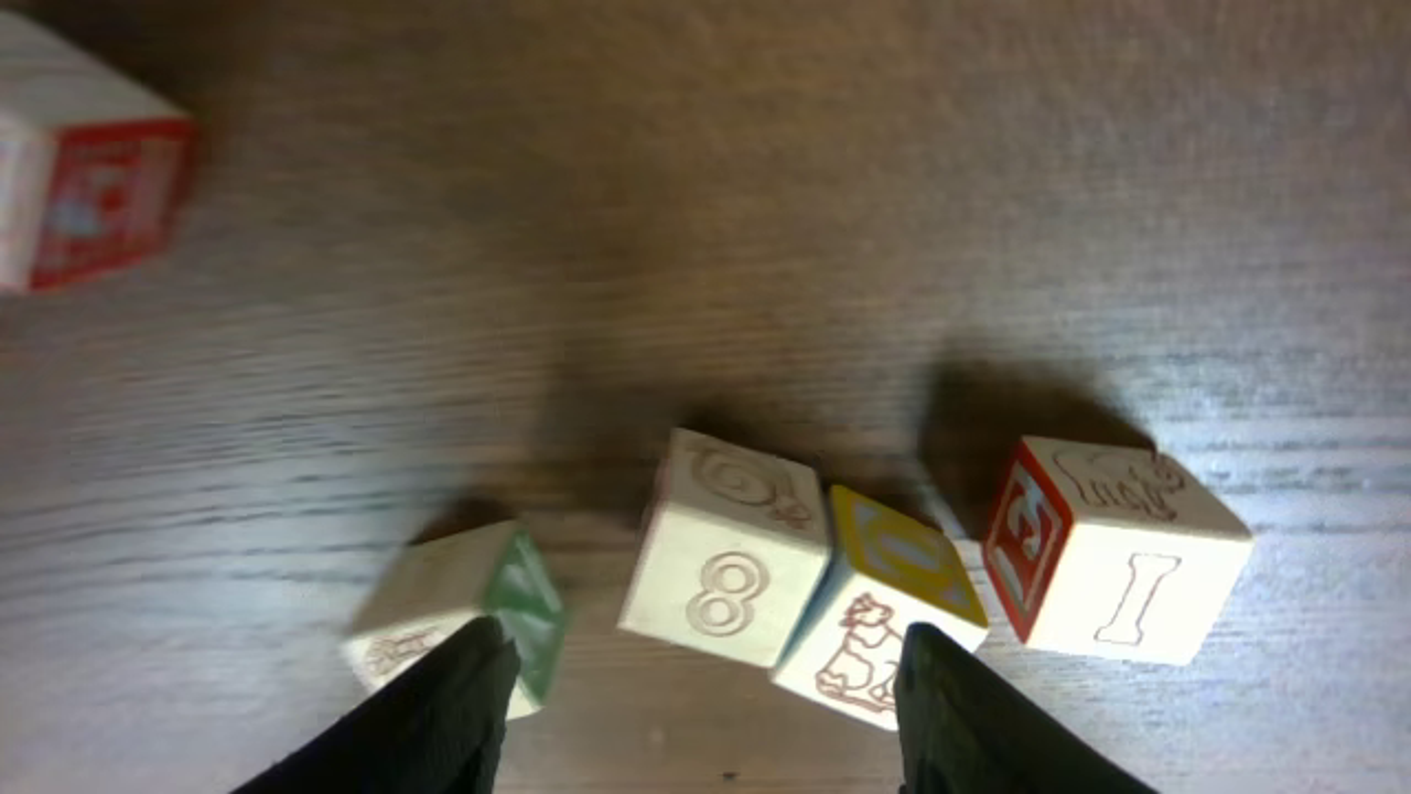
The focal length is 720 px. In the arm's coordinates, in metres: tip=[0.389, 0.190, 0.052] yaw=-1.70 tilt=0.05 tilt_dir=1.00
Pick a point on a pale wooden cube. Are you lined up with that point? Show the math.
Pale wooden cube: at (733, 561)
Going straight down, the gripper lands at: (707, 530)
Error right in the image ≈ 0.005 m
Error up in the image ≈ -0.005 m
Image right, in the arm's axes = (cos(yaw), sin(yaw)) = (cos(-1.70), sin(-1.70)) = (-0.129, -0.992)
Image up, in the arm's axes = (-sin(yaw), cos(yaw)) = (0.992, -0.129)
Move = error right · image right + error up · image up = 0.005 · (-0.129, -0.992) + (-0.005) · (0.992, -0.129) = (-0.006, -0.004) m
Target = tip + move = (0.389, 0.190) + (-0.006, -0.004) = (0.383, 0.186) m
Length of the move = √((-0.006)² + (-0.004)²) = 0.007 m
Lined up (within 0.02 m)? 0.007 < 0.02, so yes
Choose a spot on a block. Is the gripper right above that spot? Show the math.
Block: at (1118, 548)
Going straight down, the gripper lands at: (707, 530)
Error right in the image ≈ 0.070 m
Error up in the image ≈ -0.001 m
Image right, in the arm's axes = (cos(yaw), sin(yaw)) = (cos(-1.70), sin(-1.70)) = (-0.129, -0.992)
Image up, in the arm's axes = (-sin(yaw), cos(yaw)) = (0.992, -0.129)
Move = error right · image right + error up · image up = 0.070 · (-0.129, -0.992) + (-0.001) · (0.992, -0.129) = (-0.010, -0.069) m
Target = tip + move = (0.389, 0.190) + (-0.010, -0.069) = (0.379, 0.121) m
Length of the move = √((-0.010)² + (-0.069)²) = 0.070 m
Lined up (within 0.02 m)? 0.070 ≥ 0.02, so no
